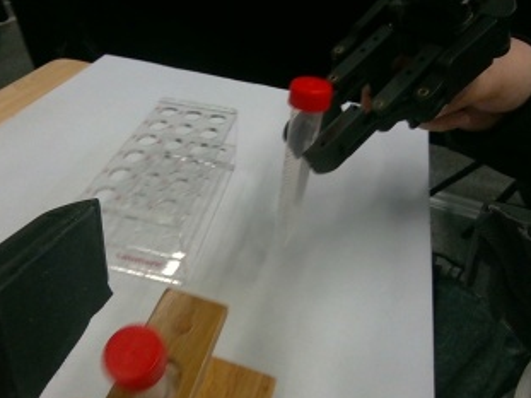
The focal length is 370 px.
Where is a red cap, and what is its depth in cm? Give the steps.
Pixel: (134, 356)
Endpoints: (105, 357), (166, 357)
Apparent size = 166 − 105 = 61 px
Physical size ≈ 2.0 cm
Depth = focal length × physical size ÷ apparent size = 370 × 2.0 ÷ 61 = 12.1 cm
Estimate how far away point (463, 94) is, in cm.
21.8
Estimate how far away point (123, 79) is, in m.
0.54
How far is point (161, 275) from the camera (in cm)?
29.7
